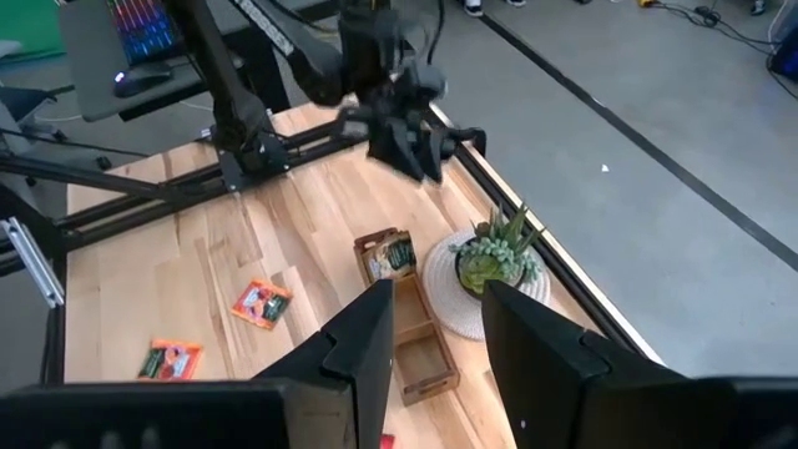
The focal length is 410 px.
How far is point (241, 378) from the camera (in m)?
0.57
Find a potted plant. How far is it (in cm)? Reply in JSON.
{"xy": [494, 257], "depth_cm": 54.7}
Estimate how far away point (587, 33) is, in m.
2.59
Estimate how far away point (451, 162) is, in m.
0.80
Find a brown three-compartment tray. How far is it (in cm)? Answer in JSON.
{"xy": [414, 332], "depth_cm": 55.8}
